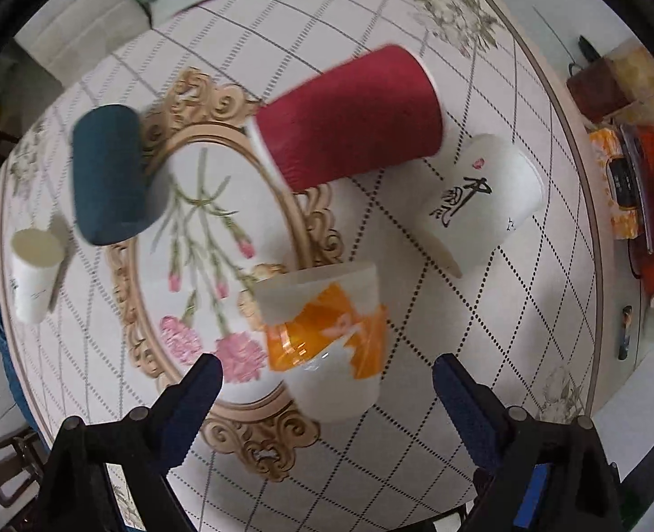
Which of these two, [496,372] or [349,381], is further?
[496,372]

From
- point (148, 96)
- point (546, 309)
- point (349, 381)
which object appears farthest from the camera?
point (546, 309)

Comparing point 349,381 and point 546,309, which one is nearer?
point 349,381

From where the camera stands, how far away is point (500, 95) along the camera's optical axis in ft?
0.787

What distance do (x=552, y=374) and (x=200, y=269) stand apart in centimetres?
43.2

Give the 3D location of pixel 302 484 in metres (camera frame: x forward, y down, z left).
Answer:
(0.238, 0.246, 0.028)

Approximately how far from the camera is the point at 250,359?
0.766ft

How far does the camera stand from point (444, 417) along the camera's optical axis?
24.1 cm

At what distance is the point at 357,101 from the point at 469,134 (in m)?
0.154

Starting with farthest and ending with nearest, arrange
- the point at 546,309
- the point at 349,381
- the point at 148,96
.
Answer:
the point at 546,309 → the point at 148,96 → the point at 349,381

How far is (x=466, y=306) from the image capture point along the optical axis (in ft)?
0.787

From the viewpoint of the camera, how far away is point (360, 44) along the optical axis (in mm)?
231

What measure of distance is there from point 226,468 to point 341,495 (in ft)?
0.454

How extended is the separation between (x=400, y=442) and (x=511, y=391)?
0.146 metres

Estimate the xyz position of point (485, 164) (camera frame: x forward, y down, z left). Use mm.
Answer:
(178, -81, -123)

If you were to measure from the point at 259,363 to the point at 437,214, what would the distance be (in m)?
0.196

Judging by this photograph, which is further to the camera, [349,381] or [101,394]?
[101,394]

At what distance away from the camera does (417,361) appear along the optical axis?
0.783 feet

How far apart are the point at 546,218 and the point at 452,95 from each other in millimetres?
177

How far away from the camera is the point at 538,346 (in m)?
0.245

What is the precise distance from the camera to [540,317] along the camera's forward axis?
0.245 meters

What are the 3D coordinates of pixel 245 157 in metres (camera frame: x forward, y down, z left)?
(0.229, -0.099, 0.074)

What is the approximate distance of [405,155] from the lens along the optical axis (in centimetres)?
18.7
